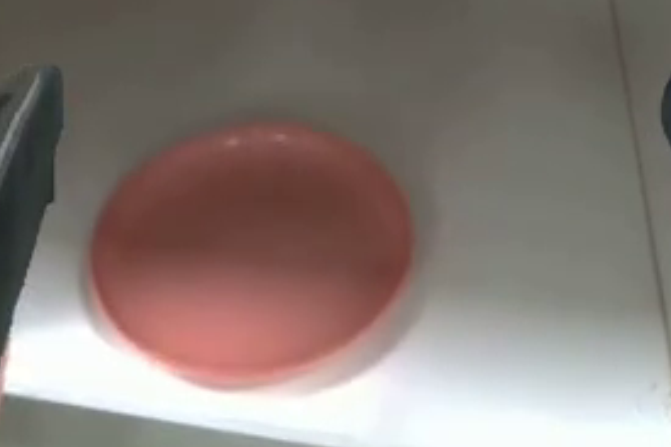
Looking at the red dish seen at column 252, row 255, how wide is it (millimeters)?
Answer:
about 178 mm
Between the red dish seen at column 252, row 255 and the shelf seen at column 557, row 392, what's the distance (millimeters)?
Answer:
about 168 mm
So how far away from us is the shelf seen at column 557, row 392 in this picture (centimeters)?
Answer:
about 37.9 cm
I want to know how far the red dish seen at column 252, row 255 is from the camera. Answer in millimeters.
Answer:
about 428 mm
